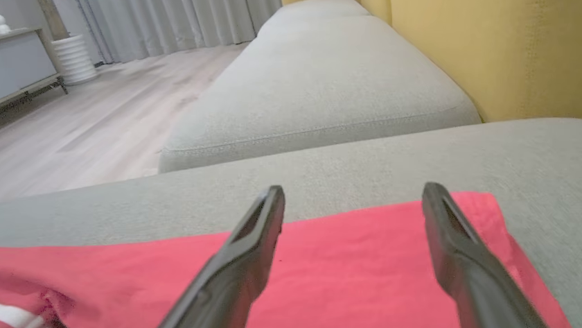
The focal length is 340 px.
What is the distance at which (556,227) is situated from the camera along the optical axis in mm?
203

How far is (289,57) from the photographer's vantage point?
2.737 feet

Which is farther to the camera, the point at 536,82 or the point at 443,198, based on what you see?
the point at 536,82

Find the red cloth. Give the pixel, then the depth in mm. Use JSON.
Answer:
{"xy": [348, 294], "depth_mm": 177}

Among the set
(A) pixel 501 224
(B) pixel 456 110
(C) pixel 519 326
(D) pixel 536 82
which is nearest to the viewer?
(C) pixel 519 326

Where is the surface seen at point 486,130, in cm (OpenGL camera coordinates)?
(22.1, 3.9, -35.8)

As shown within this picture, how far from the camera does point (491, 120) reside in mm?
527

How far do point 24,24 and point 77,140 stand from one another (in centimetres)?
179.9

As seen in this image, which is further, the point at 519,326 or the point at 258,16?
the point at 258,16

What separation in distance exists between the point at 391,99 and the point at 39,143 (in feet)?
6.355

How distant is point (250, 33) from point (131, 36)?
1.157 meters

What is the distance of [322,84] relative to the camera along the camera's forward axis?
0.617 metres

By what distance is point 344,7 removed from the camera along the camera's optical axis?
1.674m

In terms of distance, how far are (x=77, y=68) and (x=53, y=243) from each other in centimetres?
320.4

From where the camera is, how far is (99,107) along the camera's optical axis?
2.274 metres

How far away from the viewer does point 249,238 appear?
8.8 cm

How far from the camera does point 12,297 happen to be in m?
0.208

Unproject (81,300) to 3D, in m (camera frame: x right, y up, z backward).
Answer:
(-0.107, -0.070, -0.191)
